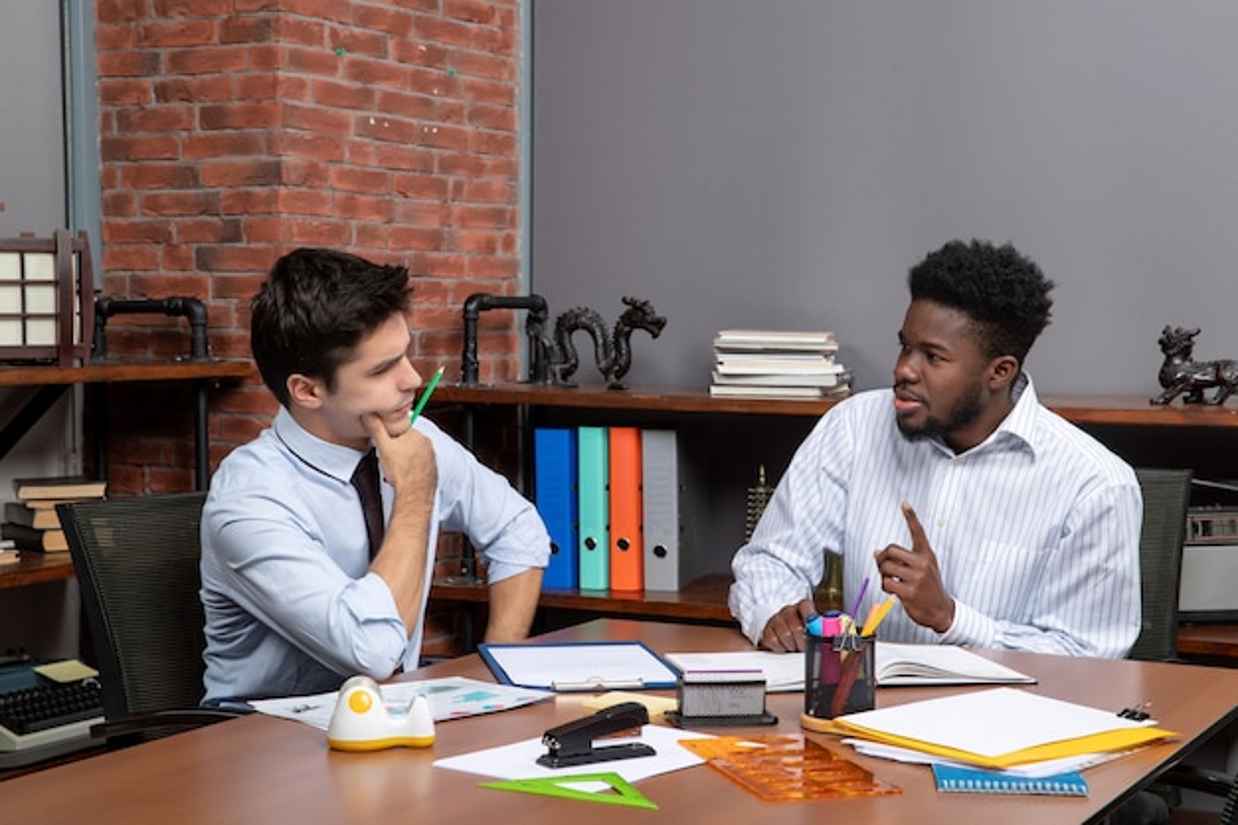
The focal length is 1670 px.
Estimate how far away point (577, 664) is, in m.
2.332
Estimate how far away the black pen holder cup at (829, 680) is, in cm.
204.5
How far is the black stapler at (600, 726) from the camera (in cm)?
188.9
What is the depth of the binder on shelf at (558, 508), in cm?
400.8
